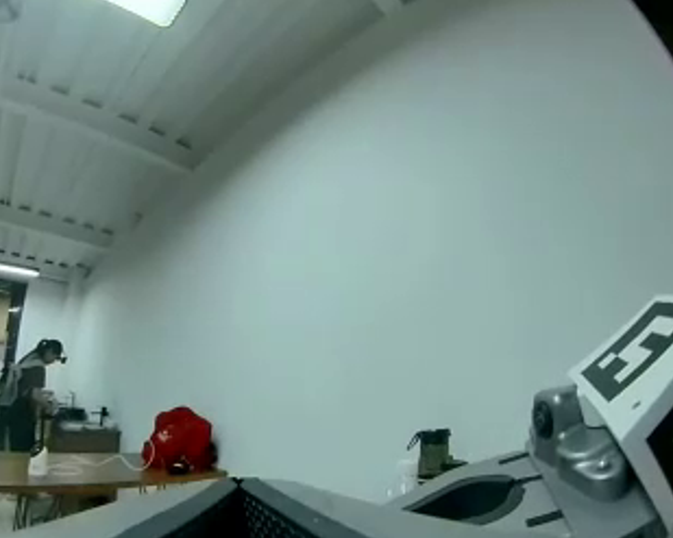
From the lens, the spot at (290, 164) is about 6 feet away.
From the lens, the spot at (316, 201) is about 5 feet away.
From the lens, the spot at (44, 160) is about 7 feet away.
From the lens, the spot at (173, 384) is about 6 feet away.
From the lens, the spot at (360, 371) is about 4 feet away.
From the lens, the spot at (157, 271) is about 8 feet away.
The distance between the lens and the spot at (109, 40) is 5 feet.
